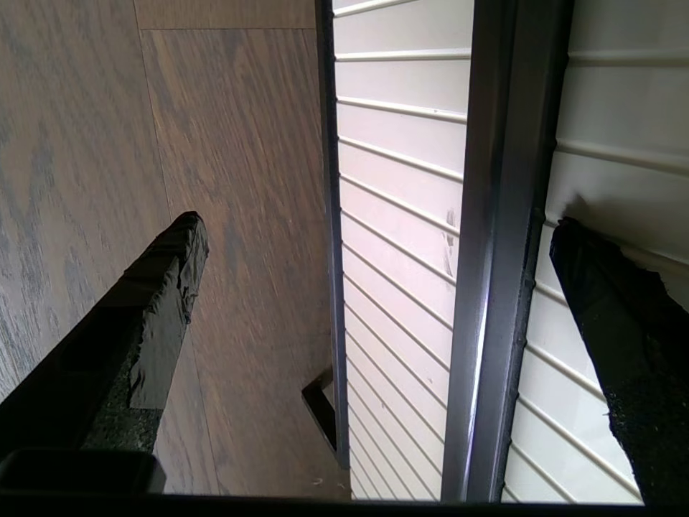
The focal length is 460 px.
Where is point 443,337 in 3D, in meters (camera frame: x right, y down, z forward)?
(0.041, 0.033, 0.194)

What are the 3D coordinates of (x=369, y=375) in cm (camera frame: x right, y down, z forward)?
(1.6, 7.4, 29.1)

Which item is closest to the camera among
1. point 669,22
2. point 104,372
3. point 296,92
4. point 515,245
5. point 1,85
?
point 104,372

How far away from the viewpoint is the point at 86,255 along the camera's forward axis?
345mm

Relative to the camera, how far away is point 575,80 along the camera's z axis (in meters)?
0.11

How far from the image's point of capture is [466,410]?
17.4 cm

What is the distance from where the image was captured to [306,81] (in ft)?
1.20

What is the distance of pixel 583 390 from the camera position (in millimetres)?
132

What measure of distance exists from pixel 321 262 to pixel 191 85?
0.19 metres

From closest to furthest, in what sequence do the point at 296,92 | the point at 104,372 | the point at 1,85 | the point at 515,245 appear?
1. the point at 104,372
2. the point at 515,245
3. the point at 1,85
4. the point at 296,92

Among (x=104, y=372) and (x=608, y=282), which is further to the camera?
(x=608, y=282)

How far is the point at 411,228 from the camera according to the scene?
200mm

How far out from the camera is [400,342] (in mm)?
236

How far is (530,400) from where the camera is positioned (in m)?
0.15

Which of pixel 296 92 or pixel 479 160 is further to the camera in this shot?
pixel 296 92

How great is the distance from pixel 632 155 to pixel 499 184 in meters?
0.04

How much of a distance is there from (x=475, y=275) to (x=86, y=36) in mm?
296

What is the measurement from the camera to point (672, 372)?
7.6 cm

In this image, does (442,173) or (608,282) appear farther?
(442,173)

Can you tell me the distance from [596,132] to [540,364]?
0.07 metres

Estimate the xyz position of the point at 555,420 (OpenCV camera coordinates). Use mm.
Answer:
(66, 51, 144)

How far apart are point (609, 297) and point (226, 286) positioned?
0.34 m

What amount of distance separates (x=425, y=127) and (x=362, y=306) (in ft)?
0.44
